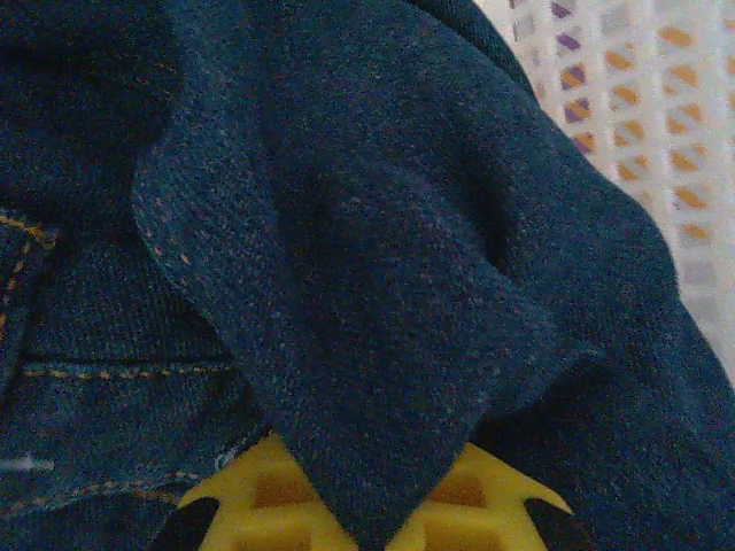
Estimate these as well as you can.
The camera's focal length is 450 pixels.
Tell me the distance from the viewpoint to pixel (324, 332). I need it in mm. Roughly 71 mm from the viewpoint.
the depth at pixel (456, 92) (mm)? 92 mm or so.
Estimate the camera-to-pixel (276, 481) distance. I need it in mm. Close to 70 mm.
